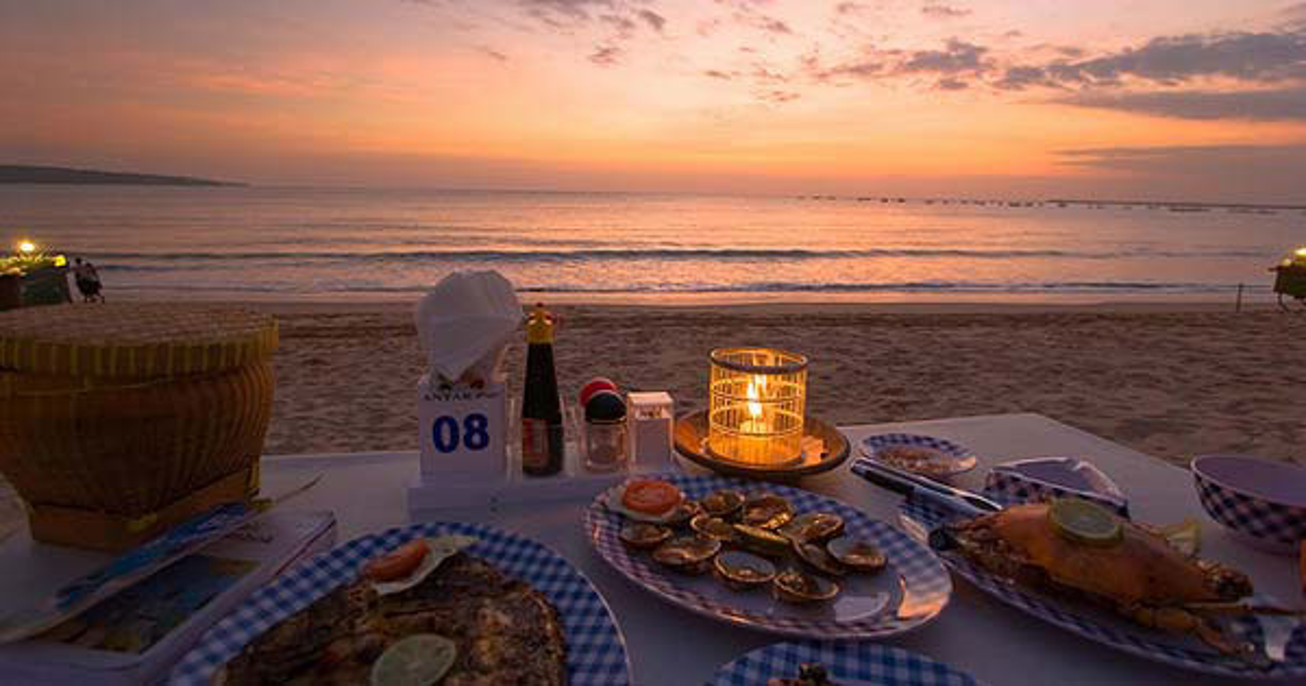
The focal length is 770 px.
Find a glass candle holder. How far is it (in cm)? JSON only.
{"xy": [756, 406], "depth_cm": 83.8}
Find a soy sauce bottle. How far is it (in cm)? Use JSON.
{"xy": [540, 401], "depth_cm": 81.6}
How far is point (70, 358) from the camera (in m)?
0.564
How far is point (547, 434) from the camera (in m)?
0.800
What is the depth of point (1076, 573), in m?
0.581
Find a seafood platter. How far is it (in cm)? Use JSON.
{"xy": [769, 558], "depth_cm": 65.7}
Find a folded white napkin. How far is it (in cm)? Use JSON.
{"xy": [466, 323], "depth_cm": 75.0}
